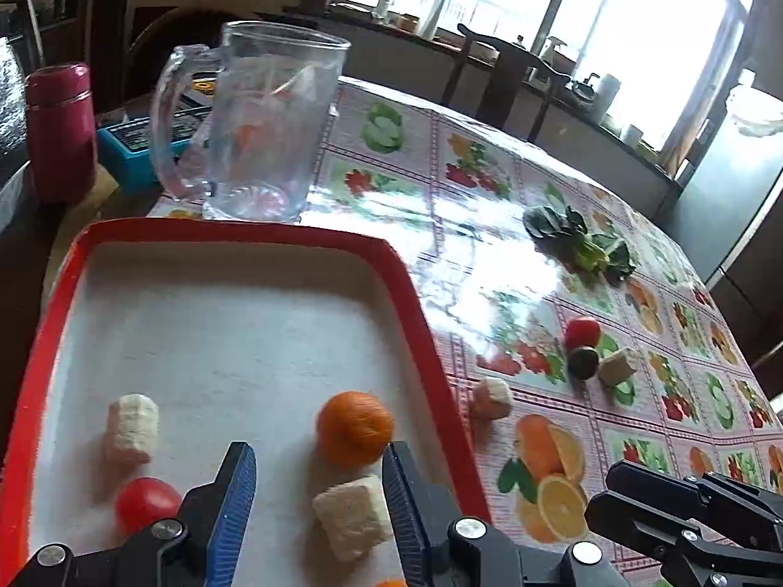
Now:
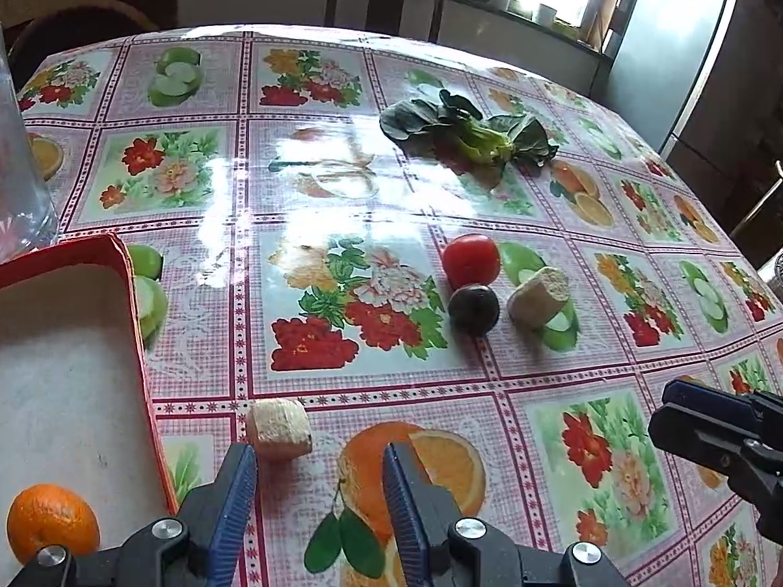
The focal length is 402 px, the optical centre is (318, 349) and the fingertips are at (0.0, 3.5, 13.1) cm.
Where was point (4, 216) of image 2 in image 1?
[258, 184]
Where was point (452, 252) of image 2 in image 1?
[574, 323]
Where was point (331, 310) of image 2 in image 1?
[505, 340]
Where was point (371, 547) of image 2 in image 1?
[530, 484]
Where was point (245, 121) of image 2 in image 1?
[436, 188]
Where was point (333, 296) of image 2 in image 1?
[506, 332]
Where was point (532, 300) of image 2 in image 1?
[611, 368]
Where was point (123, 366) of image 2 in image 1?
[385, 337]
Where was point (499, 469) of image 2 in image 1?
[592, 459]
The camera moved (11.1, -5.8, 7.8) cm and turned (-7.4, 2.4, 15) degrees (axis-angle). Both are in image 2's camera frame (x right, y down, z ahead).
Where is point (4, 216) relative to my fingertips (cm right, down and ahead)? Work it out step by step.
In image 1: (258, 184)
Lens distortion: too large to triangulate
Depth ≈ 17.2 cm
Right of the camera ≈ -18.4 cm
Down from the camera ≈ -7.8 cm
From the fingertips = (right, down, depth) - fingertips = (-18.4, -7.8, 17.2) - (0.0, 3.5, 13.1) = (-18.4, -11.3, 4.1) cm
Is that point where the fingertips would close? no
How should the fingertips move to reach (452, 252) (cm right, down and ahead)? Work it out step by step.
In image 1: (574, 323)
Lens distortion: too large to triangulate
Depth ≈ 20.8 cm
Right of the camera ≈ 7.4 cm
Down from the camera ≈ -5.4 cm
From the fingertips = (right, down, depth) - fingertips = (7.4, -5.4, 20.8) - (0.0, 3.5, 13.1) = (7.4, -8.9, 7.7) cm
Is that point where the fingertips would close? no
